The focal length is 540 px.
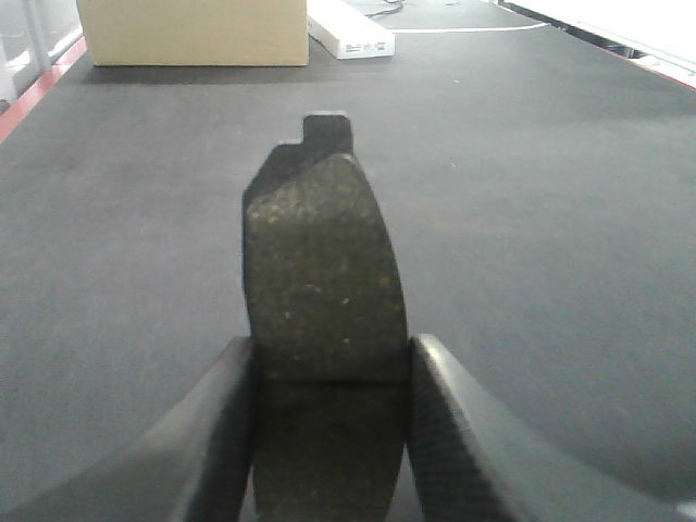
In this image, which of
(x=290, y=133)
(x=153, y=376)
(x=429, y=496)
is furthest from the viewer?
(x=290, y=133)

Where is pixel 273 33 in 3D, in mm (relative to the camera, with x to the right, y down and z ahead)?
(-127, -424, 1118)

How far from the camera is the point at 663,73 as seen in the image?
3.788 ft

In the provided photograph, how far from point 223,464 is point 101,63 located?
1189 millimetres

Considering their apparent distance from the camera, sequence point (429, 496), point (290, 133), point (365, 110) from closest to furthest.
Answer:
point (429, 496)
point (290, 133)
point (365, 110)

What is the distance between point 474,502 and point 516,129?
2.828 ft

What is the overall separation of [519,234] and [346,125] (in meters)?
0.517

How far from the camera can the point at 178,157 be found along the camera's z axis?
2.477 ft

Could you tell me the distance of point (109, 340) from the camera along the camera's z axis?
44.6cm

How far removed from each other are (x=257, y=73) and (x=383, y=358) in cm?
107.8

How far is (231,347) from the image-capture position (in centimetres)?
11.7

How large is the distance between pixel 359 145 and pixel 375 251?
678mm

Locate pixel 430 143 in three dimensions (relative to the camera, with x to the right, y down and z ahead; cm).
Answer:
(14.4, -14.3, 81.5)

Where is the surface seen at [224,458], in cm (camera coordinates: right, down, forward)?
(-1.8, 3.7, 9.0)

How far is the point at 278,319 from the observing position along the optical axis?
11.6 centimetres

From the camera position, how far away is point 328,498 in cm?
11.8

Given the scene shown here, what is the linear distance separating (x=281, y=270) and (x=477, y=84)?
1.051 metres

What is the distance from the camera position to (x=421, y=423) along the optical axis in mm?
109

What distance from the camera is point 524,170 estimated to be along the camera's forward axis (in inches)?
29.12

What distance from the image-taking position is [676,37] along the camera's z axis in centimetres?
116.2

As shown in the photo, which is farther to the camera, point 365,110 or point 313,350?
point 365,110

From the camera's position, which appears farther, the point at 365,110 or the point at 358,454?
the point at 365,110

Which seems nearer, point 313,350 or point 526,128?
point 313,350
